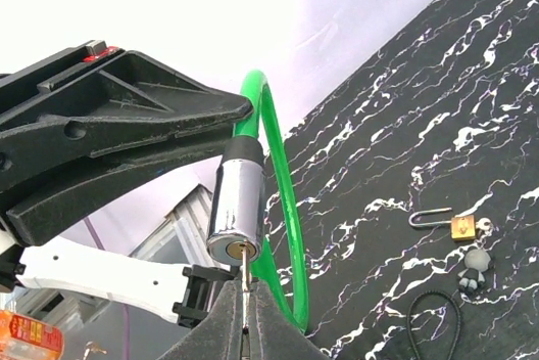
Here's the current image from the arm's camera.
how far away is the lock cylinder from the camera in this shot approx. 158 mm
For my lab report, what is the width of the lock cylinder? approx. 20 mm
